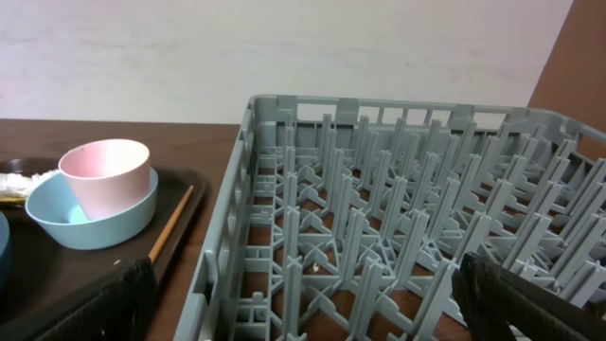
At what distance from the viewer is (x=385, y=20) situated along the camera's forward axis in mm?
527

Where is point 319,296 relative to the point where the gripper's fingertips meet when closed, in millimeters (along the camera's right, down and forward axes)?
(16, 71, 158)

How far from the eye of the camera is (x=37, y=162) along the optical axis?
1.393ft

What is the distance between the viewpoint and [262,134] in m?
0.474

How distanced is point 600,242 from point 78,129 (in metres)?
0.748

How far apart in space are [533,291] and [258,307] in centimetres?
21.3

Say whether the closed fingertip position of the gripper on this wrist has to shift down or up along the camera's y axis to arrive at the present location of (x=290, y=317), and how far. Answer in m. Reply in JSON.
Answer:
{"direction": "down", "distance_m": 0.072}

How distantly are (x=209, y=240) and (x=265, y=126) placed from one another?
30.2 centimetres

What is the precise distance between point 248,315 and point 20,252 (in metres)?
0.241

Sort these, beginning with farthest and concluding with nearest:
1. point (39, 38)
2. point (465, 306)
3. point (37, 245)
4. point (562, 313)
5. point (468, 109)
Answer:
point (39, 38) → point (468, 109) → point (37, 245) → point (465, 306) → point (562, 313)

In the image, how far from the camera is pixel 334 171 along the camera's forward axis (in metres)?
0.341

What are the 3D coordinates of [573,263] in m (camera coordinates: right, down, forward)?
(0.248, 0.086, 0.277)

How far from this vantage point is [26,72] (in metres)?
0.536

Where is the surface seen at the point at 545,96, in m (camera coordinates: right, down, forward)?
(0.469, -0.139, 0.580)

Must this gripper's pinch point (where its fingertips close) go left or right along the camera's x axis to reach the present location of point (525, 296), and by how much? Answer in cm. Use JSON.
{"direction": "right", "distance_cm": 5.0}

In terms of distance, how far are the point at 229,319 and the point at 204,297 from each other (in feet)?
0.236

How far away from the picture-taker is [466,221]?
35.9cm

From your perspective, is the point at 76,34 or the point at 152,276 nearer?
the point at 152,276

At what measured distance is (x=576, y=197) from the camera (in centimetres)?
37.7

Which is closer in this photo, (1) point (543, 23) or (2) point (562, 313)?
(2) point (562, 313)

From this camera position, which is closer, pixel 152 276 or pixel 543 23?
pixel 152 276

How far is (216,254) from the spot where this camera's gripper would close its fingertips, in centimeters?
10.5

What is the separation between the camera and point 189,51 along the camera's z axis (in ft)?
1.756

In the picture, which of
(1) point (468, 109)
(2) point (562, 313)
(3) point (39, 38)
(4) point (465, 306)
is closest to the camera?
(2) point (562, 313)

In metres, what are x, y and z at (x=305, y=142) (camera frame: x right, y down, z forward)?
(0.008, -0.042, 0.486)

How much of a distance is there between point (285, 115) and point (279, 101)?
0.022 m

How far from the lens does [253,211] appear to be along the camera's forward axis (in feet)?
1.156
